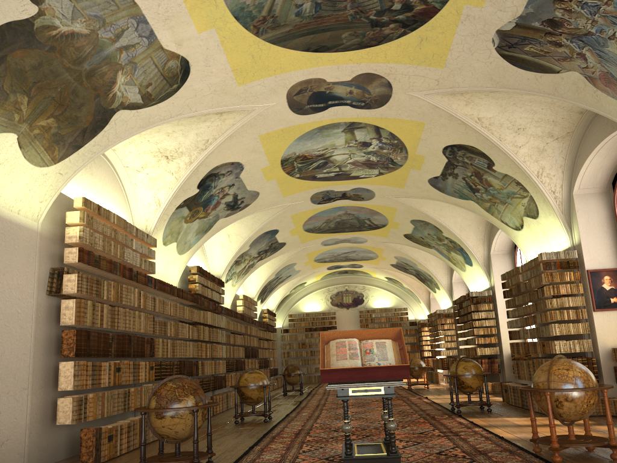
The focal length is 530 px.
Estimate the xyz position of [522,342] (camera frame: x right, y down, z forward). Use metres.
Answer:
(5.97, 2.80, 14.89)

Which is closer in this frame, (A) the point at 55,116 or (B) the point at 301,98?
(A) the point at 55,116

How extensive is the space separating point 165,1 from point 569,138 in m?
9.58

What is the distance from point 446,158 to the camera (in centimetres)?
1505

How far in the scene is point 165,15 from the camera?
332 inches

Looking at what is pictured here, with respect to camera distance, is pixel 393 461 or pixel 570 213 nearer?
pixel 393 461

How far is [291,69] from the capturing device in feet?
36.2

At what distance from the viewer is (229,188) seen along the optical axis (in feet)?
52.2

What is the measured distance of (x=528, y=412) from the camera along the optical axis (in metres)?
13.3

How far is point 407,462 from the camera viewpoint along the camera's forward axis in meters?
7.81

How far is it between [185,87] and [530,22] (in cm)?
629

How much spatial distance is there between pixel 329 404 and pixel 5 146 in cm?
1382

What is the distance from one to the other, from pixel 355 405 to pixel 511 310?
232 inches

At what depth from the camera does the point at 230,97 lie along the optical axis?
11.4 metres

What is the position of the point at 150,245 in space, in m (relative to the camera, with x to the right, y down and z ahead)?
(-3.98, 0.09, 13.50)

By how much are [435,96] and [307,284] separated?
27893 mm

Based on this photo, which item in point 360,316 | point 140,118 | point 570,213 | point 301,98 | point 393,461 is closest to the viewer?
point 393,461

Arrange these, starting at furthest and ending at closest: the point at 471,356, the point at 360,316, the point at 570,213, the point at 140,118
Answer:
the point at 360,316
the point at 471,356
the point at 570,213
the point at 140,118

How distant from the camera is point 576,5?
8059 mm

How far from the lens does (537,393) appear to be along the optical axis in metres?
7.81

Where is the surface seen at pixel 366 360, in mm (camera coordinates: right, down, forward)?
(823, 1669, 7559)

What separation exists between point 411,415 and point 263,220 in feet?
31.6
